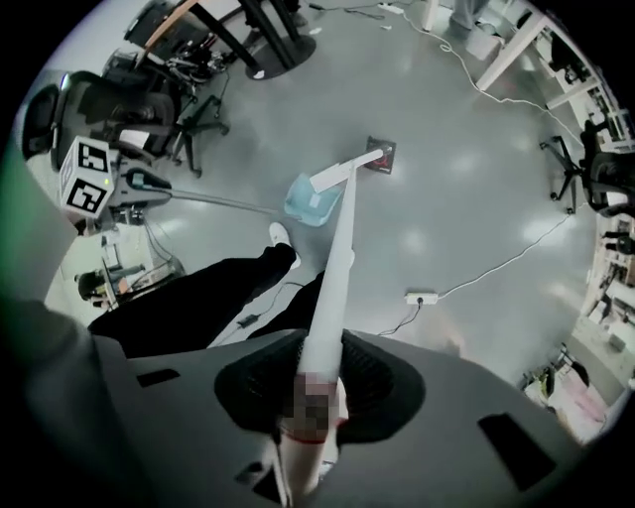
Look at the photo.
- How far from the camera would you say point (x=323, y=186) is? In m, please. No need to be exact. Leave out the unit.
= 0.75
- From the camera, how far is the white power strip at (x=420, y=297)? In m, please. No need to be exact. Leave out the unit. It may not be in the frame, in which case answer skip.
= 0.76
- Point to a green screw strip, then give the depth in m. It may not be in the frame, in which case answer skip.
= skip
